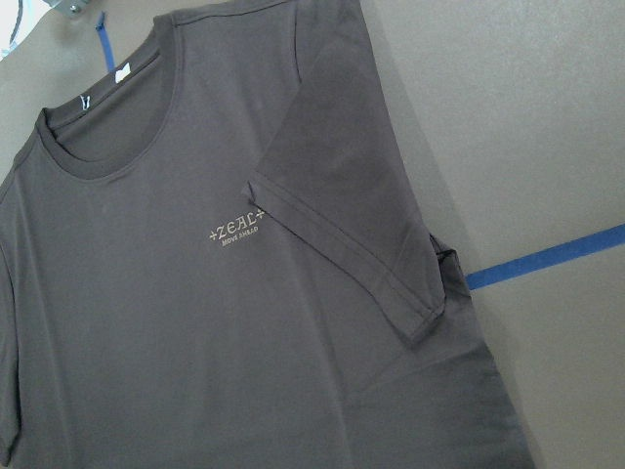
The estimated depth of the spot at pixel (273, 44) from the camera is thirty-five centimetres.
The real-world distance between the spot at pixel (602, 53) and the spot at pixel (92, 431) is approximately forty-nine centimetres.
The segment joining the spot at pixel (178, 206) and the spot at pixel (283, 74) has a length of fourteen centimetres.
